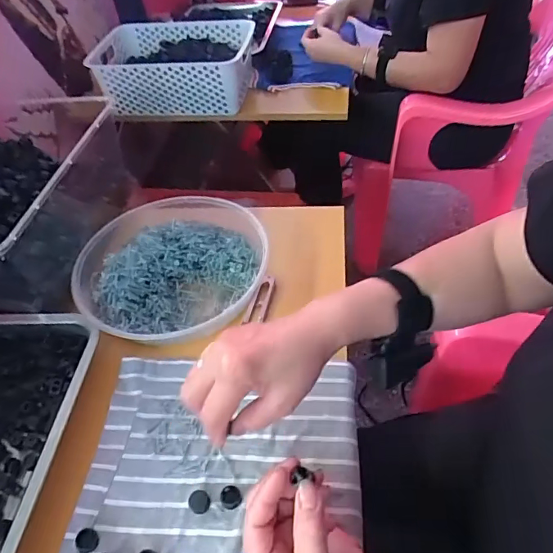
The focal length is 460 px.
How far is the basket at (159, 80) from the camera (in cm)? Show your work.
Endpoints: (84, 65), (252, 65)
Real span ≈ 35.0 cm
Apparent span = 252 − 84 = 168 px
Depth = focal length × real span ÷ apparent span = 460 × 35.0 ÷ 168 = 95.8 cm
